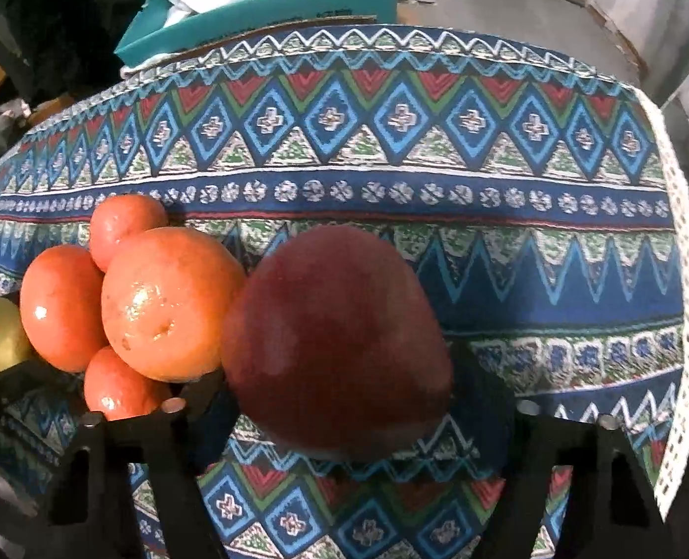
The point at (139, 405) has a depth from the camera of 3.9 inches.
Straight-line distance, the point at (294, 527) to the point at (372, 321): 4.9 inches.
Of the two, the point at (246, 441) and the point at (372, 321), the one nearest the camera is the point at (372, 321).
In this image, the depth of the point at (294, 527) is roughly 4.4 inches.
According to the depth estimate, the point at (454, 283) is 5.0 inches from the camera.
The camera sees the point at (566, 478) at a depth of 3.7 inches.
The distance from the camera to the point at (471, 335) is 4.8 inches.
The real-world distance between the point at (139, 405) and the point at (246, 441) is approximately 2.1 inches.
